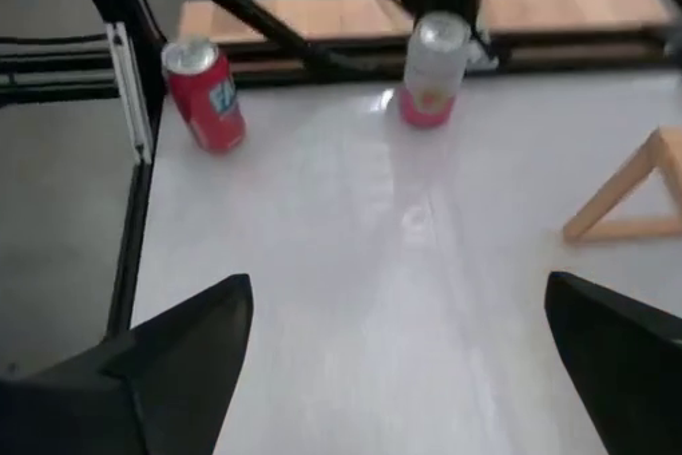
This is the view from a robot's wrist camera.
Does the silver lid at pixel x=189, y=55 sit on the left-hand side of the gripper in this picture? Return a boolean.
true
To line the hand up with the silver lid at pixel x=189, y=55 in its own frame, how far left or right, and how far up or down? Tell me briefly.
You'd move 0.18 m left and 0.07 m up.
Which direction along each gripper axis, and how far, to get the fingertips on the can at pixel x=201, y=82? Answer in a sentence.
Move the gripper 0.16 m left, 0.04 m up and 0.35 m forward.
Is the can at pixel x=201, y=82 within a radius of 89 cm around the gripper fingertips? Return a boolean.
true
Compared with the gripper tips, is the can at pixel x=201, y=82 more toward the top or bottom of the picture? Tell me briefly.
The can at pixel x=201, y=82 is closer to the top edge than the gripper tips.
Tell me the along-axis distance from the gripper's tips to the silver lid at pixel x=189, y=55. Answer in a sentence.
The forward offset of the silver lid at pixel x=189, y=55 from the gripper's fingertips along the gripper's pointing direction is 0.35 m.
